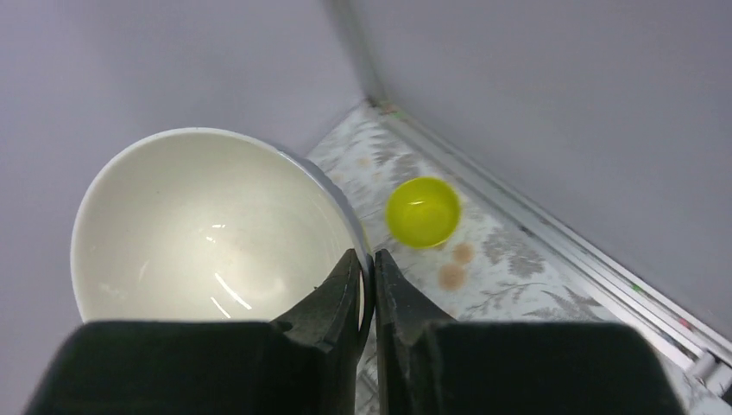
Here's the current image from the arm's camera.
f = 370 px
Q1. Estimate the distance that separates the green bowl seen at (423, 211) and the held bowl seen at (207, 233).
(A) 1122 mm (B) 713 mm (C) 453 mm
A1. (C) 453 mm

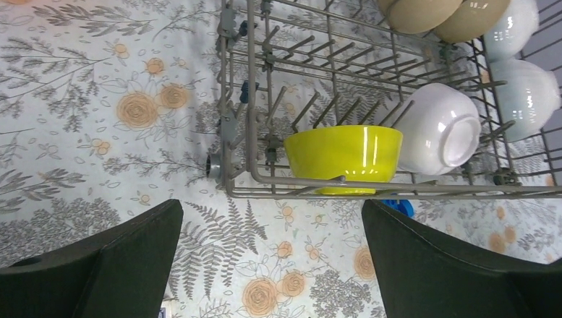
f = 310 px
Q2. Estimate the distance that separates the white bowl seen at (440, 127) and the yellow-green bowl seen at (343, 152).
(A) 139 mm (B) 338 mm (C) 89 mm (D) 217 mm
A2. (A) 139 mm

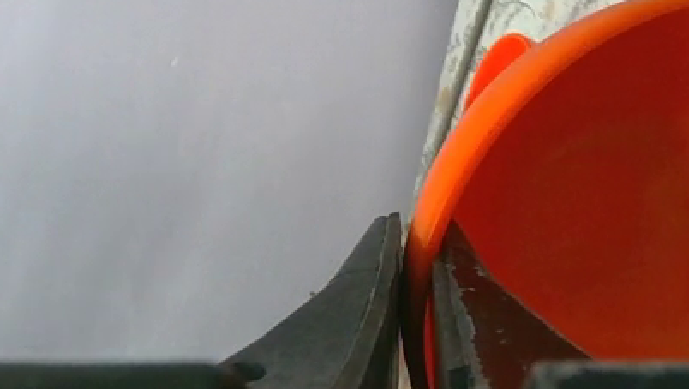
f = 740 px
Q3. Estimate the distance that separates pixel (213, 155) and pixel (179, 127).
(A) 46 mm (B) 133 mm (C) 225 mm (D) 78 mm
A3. (A) 46 mm

